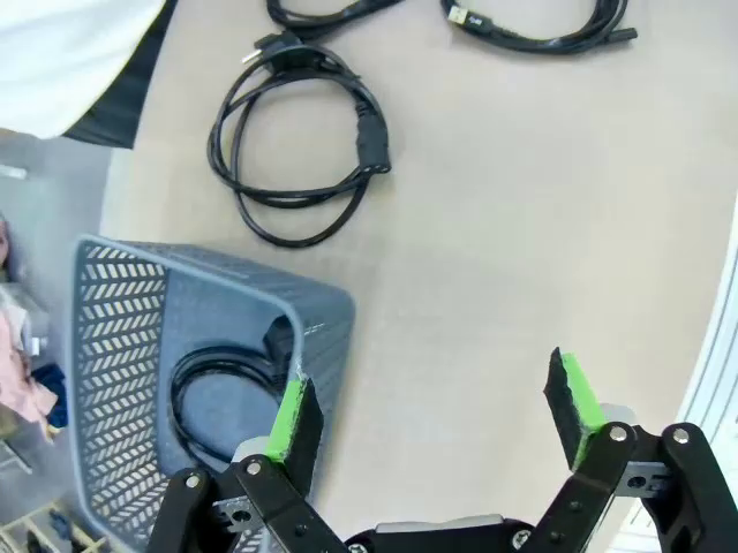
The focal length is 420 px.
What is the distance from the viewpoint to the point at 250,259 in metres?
0.372

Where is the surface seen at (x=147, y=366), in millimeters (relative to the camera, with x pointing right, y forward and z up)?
(-235, 391, -89)

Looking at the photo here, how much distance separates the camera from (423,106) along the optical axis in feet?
1.043

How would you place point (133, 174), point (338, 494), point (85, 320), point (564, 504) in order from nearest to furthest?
point (564, 504) < point (85, 320) < point (338, 494) < point (133, 174)

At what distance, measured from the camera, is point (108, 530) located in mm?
314

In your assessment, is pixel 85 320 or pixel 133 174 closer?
pixel 85 320

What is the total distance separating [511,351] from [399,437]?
12.1 cm

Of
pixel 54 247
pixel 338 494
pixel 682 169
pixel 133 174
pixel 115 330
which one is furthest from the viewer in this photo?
pixel 54 247

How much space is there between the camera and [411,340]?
337mm

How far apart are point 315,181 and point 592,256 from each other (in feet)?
0.772

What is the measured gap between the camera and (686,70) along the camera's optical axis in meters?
0.250

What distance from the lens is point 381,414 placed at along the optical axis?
35.0 cm

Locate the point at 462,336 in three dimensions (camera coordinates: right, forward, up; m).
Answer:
(0.074, 0.326, -0.043)

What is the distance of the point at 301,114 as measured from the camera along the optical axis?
0.347 m

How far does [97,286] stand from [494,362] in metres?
0.342

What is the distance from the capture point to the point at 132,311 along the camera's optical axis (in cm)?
35.7

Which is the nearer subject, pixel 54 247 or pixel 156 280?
pixel 156 280

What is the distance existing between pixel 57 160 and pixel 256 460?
2.353m

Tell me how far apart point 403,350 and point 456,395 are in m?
0.058

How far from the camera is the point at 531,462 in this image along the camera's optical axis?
31.7 cm

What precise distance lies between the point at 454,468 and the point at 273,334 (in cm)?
19.3

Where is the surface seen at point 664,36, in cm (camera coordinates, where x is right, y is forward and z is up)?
(25.7, 25.2, 21.6)

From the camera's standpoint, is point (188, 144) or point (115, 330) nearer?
point (115, 330)
